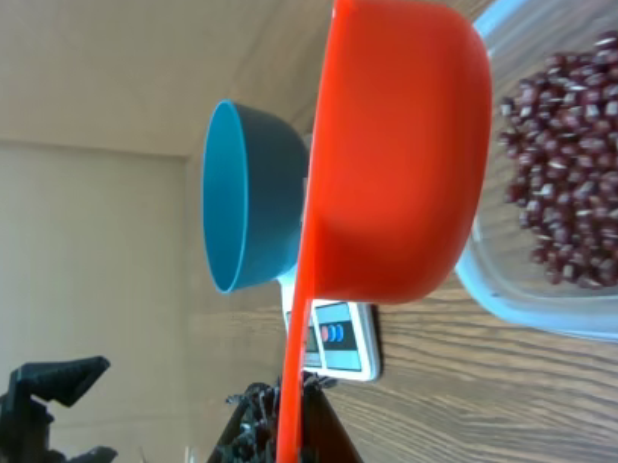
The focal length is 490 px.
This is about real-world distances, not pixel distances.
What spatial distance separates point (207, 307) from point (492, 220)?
81.1 centimetres

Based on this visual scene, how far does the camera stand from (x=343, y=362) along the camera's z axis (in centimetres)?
40.5

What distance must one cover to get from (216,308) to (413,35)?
2.730 ft

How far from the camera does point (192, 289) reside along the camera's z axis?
3.624 feet

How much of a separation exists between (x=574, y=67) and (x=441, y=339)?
0.614 ft

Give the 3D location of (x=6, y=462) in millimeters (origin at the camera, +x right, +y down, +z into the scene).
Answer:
(-255, 195, 407)

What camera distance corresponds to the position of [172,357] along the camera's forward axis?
1152 mm

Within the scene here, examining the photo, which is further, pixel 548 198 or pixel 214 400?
pixel 214 400

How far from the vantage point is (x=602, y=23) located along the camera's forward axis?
0.551 feet

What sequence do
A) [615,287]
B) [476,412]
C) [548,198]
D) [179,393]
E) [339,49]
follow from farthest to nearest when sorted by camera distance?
1. [179,393]
2. [476,412]
3. [548,198]
4. [615,287]
5. [339,49]

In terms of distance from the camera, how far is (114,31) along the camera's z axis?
656 mm

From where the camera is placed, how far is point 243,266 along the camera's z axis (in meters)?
0.38

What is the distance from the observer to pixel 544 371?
246mm

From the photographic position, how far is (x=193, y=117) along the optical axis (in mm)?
947

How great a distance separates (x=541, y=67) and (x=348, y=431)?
1.122ft

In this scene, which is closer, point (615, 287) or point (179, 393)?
point (615, 287)

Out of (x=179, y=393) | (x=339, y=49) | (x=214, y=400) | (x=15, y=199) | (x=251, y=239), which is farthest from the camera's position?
(x=179, y=393)

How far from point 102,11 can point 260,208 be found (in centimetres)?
43.2

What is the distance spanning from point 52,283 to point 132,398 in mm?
313

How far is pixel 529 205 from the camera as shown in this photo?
19.8cm

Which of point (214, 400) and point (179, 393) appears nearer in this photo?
point (214, 400)

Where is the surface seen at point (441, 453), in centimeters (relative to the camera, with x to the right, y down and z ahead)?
(8.4, 14.2, 31.6)

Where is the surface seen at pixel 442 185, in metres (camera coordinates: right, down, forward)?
(0.025, -0.009, 0.094)
